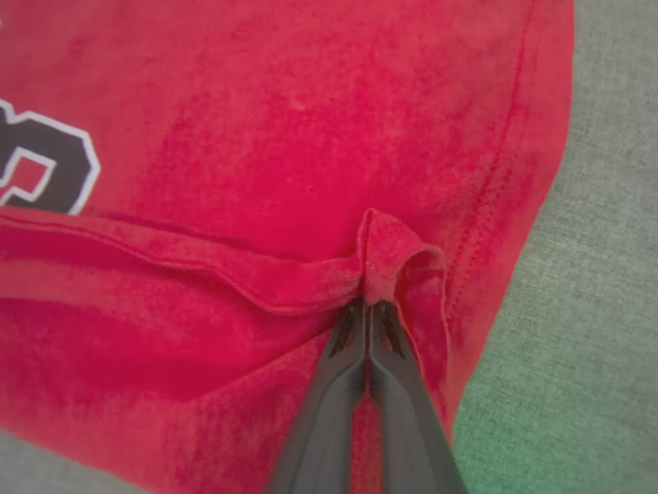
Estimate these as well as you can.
Question: What's the as-the-crow-flies distance from point (600, 123) to point (195, 73)? Report lengths in mm.
Answer: 136 millimeters.

Question: At what distance from the camera does the garment located at (309, 103) appear? Report lengths in mm.
Answer: 110 millimeters.

Question: Would point (19, 356) be more than 60 millimeters from the camera in this shot?
Answer: Yes.

Question: Need depth of point (600, 123) from the camera. Report lengths in mm.
Answer: 102 millimeters.

Question: Work out whether point (404, 394) or point (134, 292) is the more distant one.
Answer: Point (134, 292).

Question: So how far is the garment located at (309, 103) from point (404, 394)? Report lengths in mm.
Answer: 90 millimeters.

Question: Can you measure point (242, 21) to point (34, 372)? Report lengths in mm.
Answer: 132 millimeters.

Question: What's the range from the camera to point (34, 372)? Report lengths in mm.
Answer: 110 millimeters.

